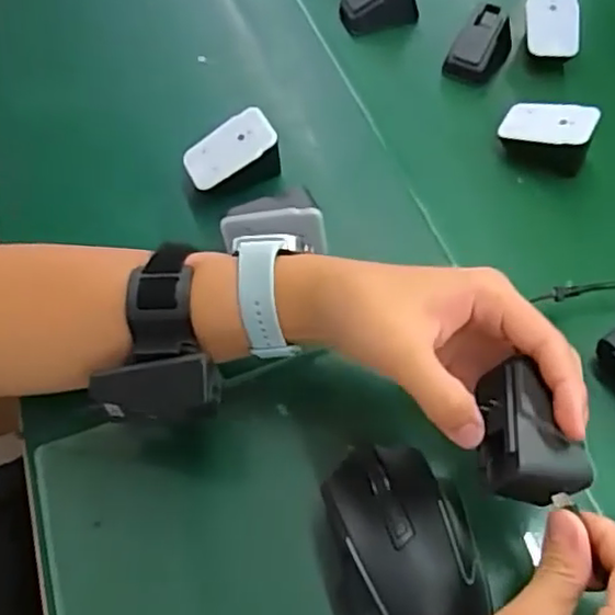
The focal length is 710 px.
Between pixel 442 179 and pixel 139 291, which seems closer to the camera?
pixel 139 291

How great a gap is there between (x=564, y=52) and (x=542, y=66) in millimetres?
20

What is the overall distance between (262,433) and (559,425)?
7.30 inches

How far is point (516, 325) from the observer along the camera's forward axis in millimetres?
334

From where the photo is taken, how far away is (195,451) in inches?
17.19

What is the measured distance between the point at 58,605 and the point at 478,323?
0.278 metres

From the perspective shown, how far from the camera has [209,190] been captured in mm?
520

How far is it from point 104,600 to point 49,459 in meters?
0.088

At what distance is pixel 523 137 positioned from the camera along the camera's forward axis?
527 mm

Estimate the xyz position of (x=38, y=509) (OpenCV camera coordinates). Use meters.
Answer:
(-0.158, 0.119, 0.427)

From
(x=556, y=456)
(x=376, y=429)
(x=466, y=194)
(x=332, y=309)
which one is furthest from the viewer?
(x=466, y=194)

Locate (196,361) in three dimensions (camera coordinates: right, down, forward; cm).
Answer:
(-5.8, 2.9, 38.0)

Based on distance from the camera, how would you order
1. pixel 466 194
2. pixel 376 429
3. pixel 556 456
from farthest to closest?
pixel 466 194 > pixel 376 429 > pixel 556 456

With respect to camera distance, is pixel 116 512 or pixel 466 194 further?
pixel 466 194

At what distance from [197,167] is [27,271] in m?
0.157

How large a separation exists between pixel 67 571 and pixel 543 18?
0.554m

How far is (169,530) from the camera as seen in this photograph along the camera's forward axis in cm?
42.3

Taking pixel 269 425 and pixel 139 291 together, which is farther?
pixel 269 425

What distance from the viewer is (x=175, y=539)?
1.380 feet

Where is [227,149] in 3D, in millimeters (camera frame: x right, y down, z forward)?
(-58, -116, 522)

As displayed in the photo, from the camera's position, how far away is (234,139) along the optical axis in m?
0.524

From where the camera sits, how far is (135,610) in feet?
1.320

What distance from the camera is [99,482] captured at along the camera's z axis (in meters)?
0.432
